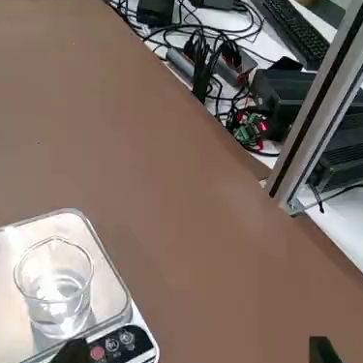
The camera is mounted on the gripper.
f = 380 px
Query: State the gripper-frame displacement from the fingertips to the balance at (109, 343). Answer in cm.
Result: Left by 10.0 centimetres, down by 9.5 centimetres, forward by 18.6 centimetres
